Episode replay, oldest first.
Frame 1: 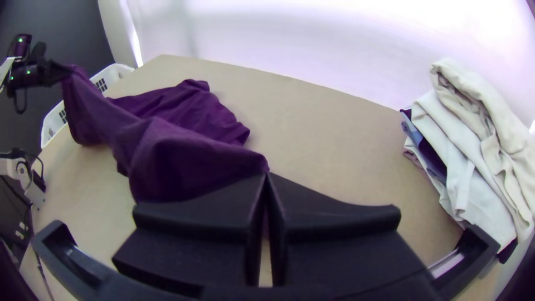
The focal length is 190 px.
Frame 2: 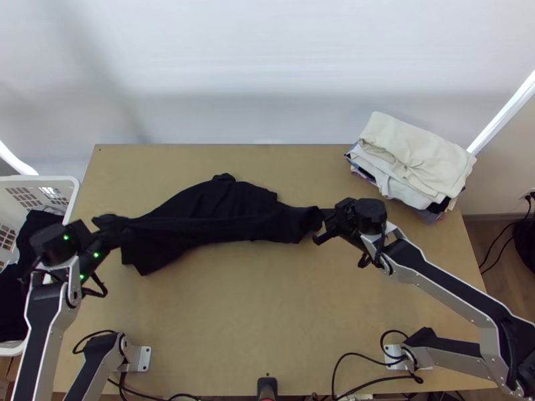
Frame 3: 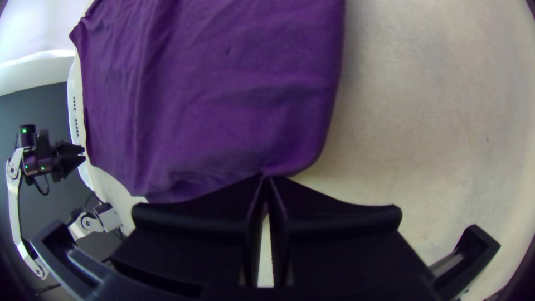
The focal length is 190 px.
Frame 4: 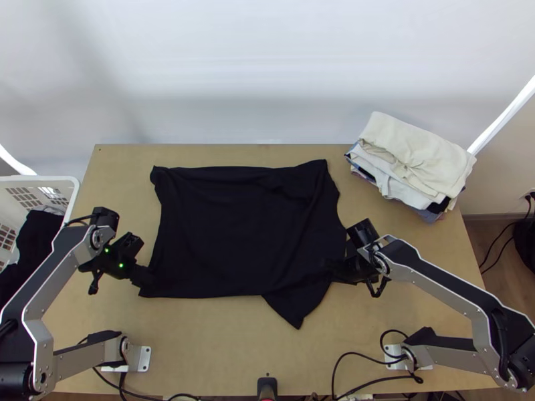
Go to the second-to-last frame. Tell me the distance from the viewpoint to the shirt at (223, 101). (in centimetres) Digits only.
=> 11.2
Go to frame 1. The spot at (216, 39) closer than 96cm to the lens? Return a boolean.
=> True
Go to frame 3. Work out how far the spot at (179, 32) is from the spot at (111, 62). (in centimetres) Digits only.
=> 14.2
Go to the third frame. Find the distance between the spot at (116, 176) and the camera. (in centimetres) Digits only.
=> 20.6
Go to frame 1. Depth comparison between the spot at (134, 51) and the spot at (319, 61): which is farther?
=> spot at (134, 51)
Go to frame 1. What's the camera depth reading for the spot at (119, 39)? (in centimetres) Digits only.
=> 91.0
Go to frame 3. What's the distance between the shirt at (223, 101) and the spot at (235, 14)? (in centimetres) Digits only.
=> 5.4
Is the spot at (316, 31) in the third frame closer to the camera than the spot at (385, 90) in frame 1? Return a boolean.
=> True
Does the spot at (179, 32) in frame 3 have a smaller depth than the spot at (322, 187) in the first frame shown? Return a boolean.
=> True
